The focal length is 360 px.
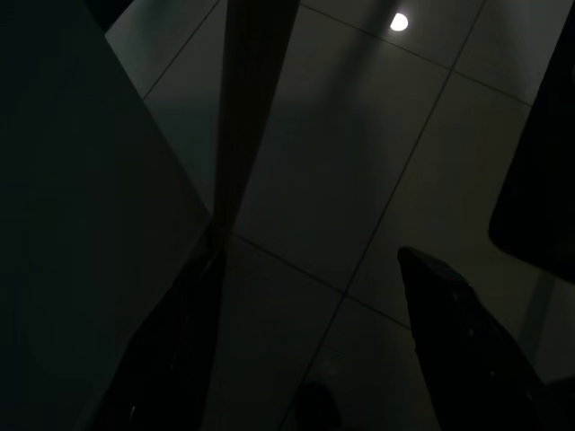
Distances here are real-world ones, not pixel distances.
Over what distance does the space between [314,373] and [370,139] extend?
503mm

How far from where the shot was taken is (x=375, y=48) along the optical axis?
2.810ft

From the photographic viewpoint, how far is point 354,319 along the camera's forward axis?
2.259 ft

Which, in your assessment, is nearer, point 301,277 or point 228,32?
point 228,32

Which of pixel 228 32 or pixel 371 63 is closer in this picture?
pixel 228 32

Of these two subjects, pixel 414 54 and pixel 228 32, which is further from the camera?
pixel 414 54

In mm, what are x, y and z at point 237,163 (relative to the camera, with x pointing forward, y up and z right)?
(414, 60, -58)

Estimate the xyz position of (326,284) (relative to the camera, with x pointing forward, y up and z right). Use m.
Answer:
(0.706, -0.134, 0.076)

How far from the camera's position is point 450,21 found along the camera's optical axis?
2.858 ft

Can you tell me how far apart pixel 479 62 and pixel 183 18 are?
723 mm

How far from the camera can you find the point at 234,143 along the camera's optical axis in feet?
1.236

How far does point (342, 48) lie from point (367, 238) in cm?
46.3

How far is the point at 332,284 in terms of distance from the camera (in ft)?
2.319

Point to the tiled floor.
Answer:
(358, 162)

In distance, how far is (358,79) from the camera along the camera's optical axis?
2.756 feet

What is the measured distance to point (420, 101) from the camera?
0.829 meters

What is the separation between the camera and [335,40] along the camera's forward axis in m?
0.859

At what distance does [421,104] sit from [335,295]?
0.482 meters
